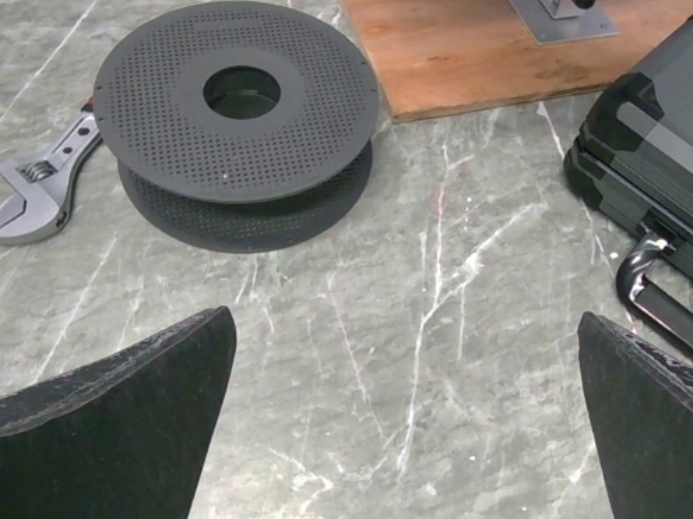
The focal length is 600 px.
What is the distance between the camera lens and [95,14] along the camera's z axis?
1.900 feet

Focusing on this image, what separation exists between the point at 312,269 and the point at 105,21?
1.047 ft

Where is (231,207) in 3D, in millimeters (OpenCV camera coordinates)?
(-83, -39, 460)

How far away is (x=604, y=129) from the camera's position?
0.430m

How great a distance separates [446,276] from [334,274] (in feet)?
0.277

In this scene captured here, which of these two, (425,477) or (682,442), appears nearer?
(682,442)

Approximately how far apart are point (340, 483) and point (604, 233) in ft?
0.955

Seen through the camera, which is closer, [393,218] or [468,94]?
[393,218]

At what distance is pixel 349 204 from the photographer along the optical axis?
0.481 metres

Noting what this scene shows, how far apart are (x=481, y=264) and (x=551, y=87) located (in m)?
0.210

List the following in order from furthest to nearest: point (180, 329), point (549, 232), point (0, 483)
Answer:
1. point (549, 232)
2. point (180, 329)
3. point (0, 483)

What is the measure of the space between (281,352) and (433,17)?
37.1 centimetres

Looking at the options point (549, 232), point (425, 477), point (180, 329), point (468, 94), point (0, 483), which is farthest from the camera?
point (468, 94)

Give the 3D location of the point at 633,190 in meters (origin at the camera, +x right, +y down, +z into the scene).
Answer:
(0.224, -0.054, 0.444)

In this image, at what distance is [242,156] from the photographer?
0.421 meters

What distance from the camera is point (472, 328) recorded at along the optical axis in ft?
1.427

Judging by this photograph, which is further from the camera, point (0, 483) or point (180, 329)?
point (180, 329)

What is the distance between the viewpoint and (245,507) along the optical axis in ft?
1.215

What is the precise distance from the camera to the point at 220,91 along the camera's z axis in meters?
0.469

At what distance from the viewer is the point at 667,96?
0.422 metres

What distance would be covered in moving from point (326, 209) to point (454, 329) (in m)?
0.134

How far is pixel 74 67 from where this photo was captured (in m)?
0.544

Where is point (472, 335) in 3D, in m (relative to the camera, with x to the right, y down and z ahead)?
(0.093, 0.055, 0.432)
